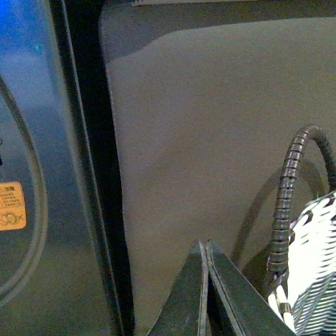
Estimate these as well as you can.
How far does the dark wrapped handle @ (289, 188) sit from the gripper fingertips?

12 cm

